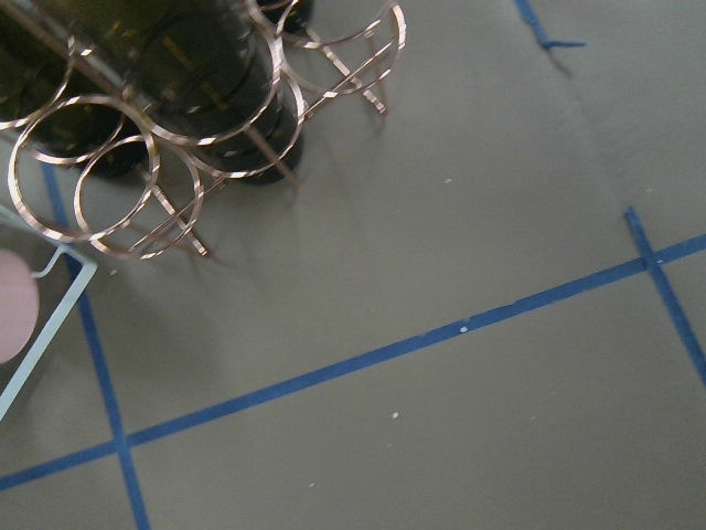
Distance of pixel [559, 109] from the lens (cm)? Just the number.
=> 37.6
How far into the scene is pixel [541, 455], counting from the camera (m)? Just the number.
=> 0.343
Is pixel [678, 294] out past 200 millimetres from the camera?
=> yes
